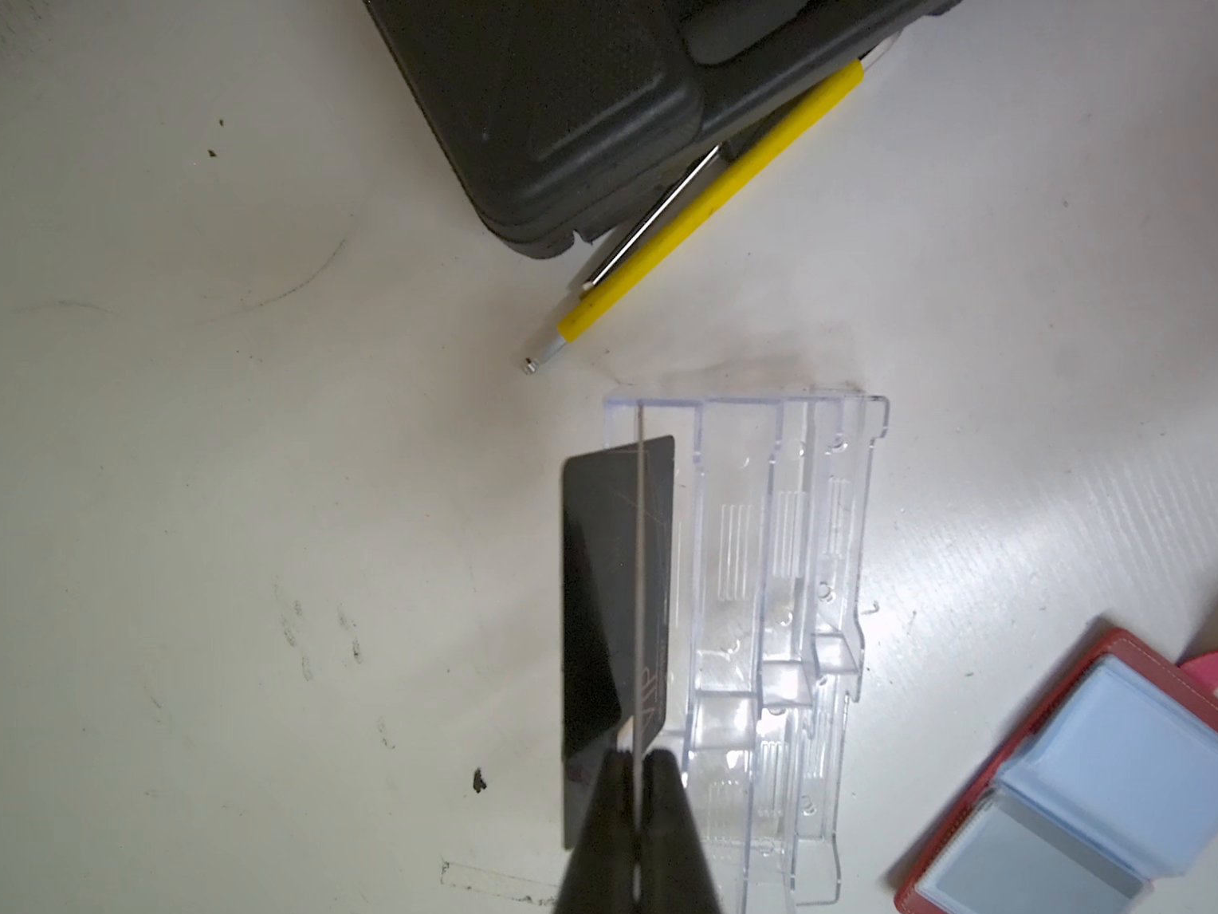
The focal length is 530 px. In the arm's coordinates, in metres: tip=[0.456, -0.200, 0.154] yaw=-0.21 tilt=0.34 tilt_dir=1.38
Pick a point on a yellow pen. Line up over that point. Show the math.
Yellow pen: at (595, 307)
Going straight down, the gripper lands at: (642, 560)
Error right in the picture ≈ -0.017 m
Error up in the picture ≈ 0.096 m
Picture right, in the arm's axes = (cos(yaw), sin(yaw)) = (cos(-0.21), sin(-0.21)) = (0.978, -0.208)
Picture up, in the arm's axes = (-sin(yaw), cos(yaw)) = (0.208, 0.978)
Move = error right * picture right + error up * picture up = -0.017 * (0.978, -0.208) + 0.096 * (0.208, 0.978) = (0.003, 0.097) m
Target = tip + move = (0.456, -0.200) + (0.003, 0.097) = (0.459, -0.103) m
Length of the move = sqrt(0.003^2 + 0.097^2) = 0.097 m
Already lined up (within 0.02 m)? 0.097 >= 0.02, so no
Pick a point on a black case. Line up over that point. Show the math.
Black case: at (574, 111)
Going straight down, the gripper lands at: (642, 560)
Error right in the picture ≈ -0.018 m
Error up in the picture ≈ 0.135 m
Picture right, in the arm's axes = (cos(yaw), sin(yaw)) = (cos(-0.21), sin(-0.21)) = (0.978, -0.208)
Picture up, in the arm's axes = (-sin(yaw), cos(yaw)) = (0.208, 0.978)
Move = error right * picture right + error up * picture up = -0.018 * (0.978, -0.208) + 0.135 * (0.208, 0.978) = (0.010, 0.136) m
Target = tip + move = (0.456, -0.200) + (0.010, 0.136) = (0.466, -0.064) m
Length of the move = sqrt(0.010^2 + 0.136^2) = 0.136 m
Already lined up (within 0.02 m)? 0.136 >= 0.02, so no
